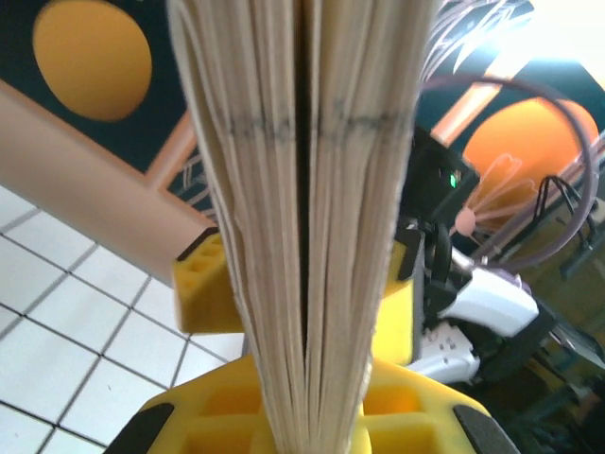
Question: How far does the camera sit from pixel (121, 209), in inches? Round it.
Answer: 27 in

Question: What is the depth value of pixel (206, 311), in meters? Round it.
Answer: 0.16 m

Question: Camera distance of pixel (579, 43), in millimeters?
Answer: 599 mm

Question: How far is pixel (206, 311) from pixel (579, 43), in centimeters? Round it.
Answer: 74 cm

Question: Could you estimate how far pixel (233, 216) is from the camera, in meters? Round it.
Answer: 0.05 m

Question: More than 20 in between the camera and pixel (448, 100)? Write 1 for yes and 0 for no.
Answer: 1

